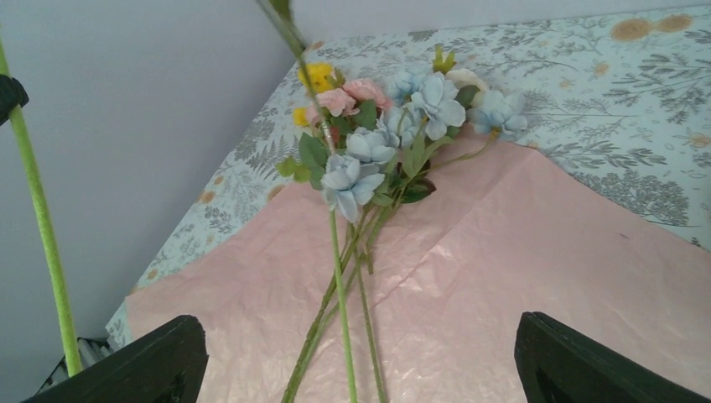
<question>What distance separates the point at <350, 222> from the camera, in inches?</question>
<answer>18.1in or so.</answer>
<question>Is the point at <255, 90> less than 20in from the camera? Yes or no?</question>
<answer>no</answer>
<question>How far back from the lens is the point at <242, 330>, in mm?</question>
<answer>That's 455mm.</answer>
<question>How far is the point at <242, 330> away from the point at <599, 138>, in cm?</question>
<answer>Around 47.2cm, point to point.</answer>
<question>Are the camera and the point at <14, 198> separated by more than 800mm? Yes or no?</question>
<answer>no</answer>
